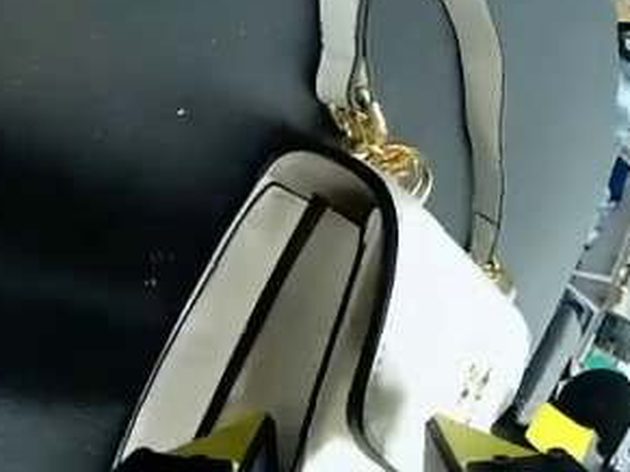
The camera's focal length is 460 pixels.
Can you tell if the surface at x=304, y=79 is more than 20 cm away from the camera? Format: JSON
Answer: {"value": false}
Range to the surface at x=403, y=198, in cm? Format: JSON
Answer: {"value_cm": 11.2}
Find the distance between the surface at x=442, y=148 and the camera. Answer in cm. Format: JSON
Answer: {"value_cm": 19.7}
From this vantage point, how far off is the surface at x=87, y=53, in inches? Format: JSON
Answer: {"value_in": 3.2}
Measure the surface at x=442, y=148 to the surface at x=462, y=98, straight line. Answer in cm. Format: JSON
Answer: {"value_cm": 2.6}
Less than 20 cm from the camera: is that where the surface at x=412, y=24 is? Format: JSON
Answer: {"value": true}
